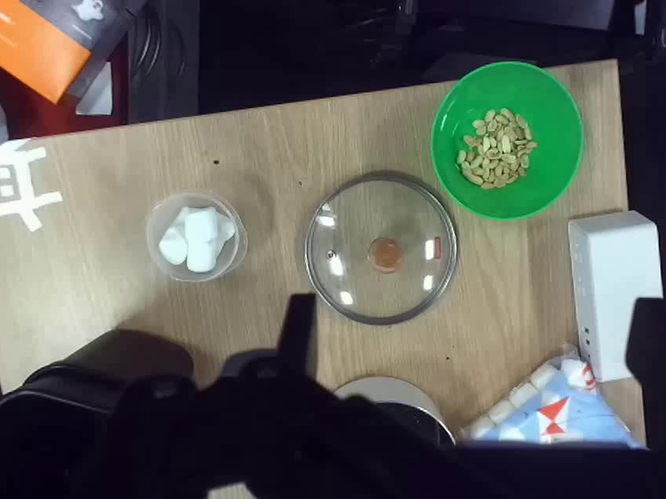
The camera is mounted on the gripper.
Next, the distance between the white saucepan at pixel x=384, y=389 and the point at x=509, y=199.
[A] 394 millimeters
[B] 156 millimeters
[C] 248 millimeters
[C] 248 millimeters
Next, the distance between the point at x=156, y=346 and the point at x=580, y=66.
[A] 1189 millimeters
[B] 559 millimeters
[B] 559 millimeters
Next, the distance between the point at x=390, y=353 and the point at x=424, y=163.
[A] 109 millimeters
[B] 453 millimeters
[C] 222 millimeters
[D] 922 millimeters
[C] 222 millimeters
